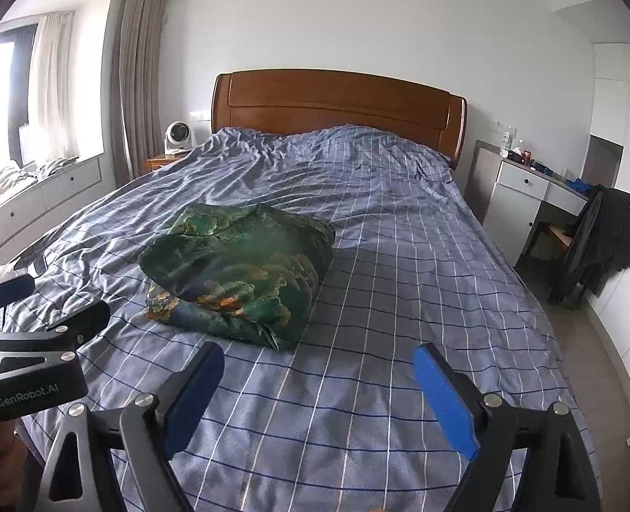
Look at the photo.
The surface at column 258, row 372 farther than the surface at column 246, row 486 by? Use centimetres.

13.3 centimetres

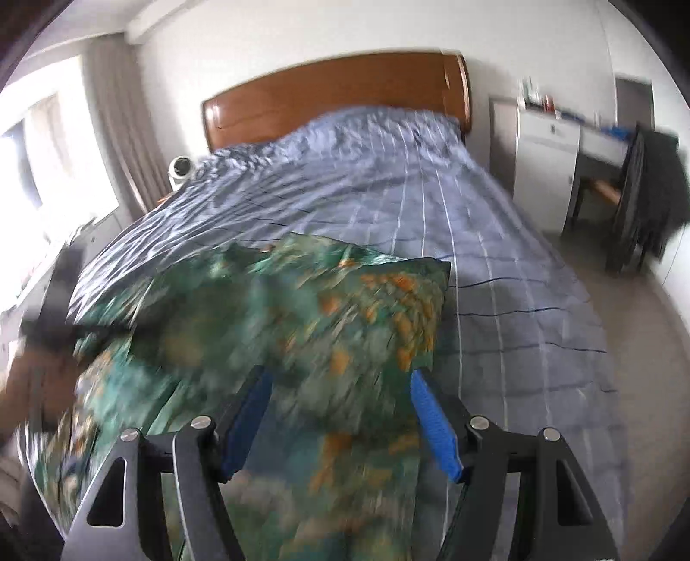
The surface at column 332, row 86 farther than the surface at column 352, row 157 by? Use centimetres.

20.9 centimetres

